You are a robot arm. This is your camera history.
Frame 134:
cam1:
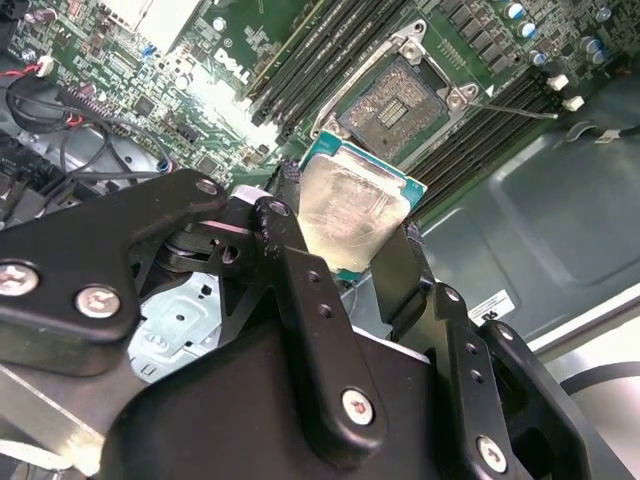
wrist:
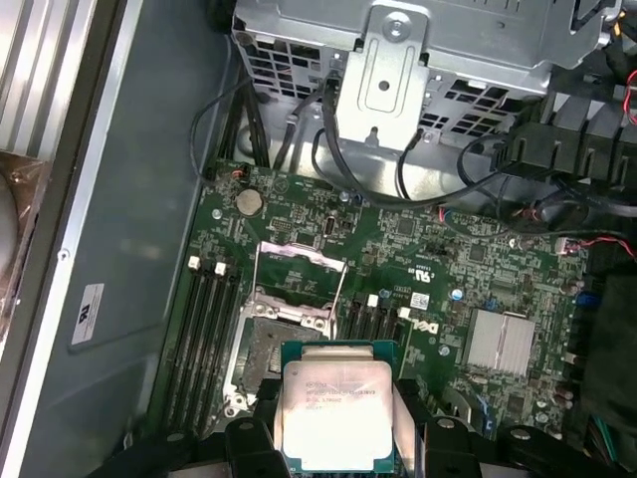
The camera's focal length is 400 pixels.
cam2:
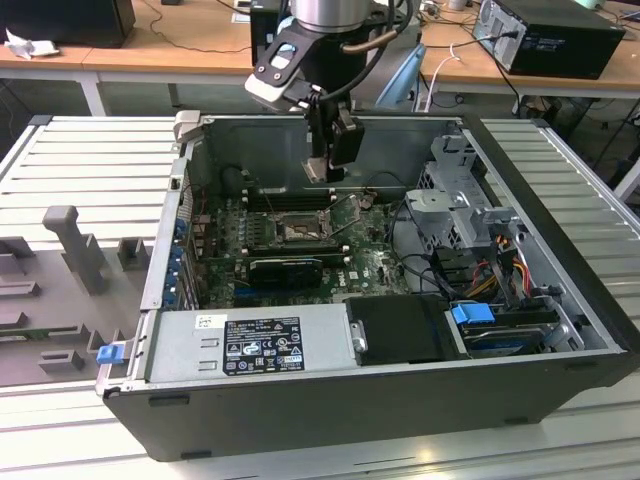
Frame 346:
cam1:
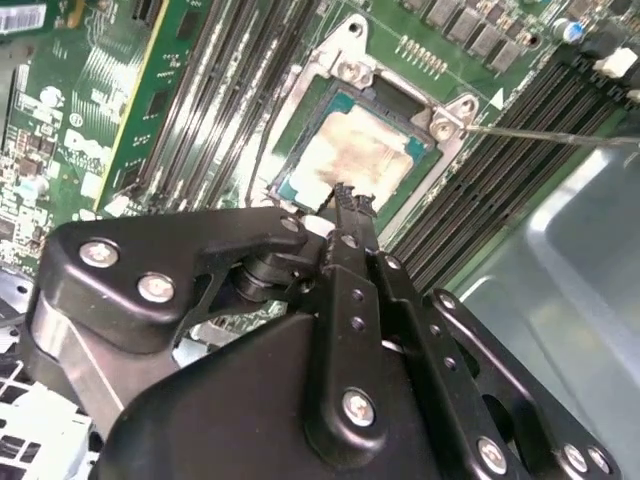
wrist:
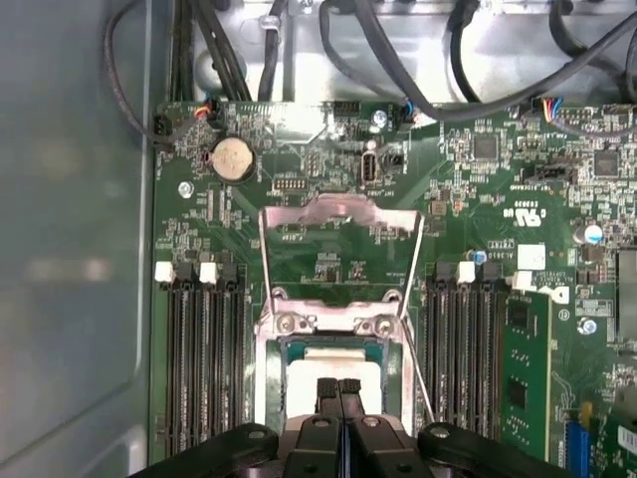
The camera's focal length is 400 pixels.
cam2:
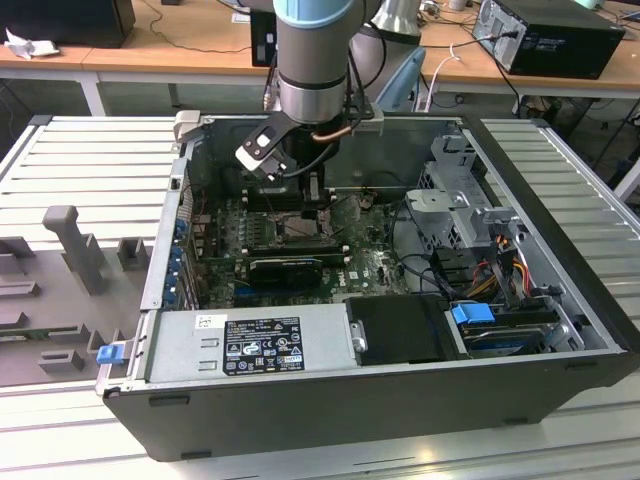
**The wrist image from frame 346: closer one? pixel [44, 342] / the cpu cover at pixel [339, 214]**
pixel [44, 342]

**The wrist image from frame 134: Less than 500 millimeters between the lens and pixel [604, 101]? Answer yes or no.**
yes

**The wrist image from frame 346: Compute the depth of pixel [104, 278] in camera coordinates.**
158 millimeters

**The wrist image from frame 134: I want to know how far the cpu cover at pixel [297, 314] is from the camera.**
297 millimeters

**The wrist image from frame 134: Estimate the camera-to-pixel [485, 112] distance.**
270 millimeters

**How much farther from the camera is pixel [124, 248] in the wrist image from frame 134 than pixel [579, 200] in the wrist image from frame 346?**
31 millimeters

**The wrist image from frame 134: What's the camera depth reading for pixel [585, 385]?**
274 millimeters

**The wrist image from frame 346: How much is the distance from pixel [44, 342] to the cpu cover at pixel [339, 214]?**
125 millimeters

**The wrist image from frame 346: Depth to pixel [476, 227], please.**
190 millimeters

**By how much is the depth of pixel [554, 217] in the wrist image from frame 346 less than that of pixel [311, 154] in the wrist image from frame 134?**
137 millimeters

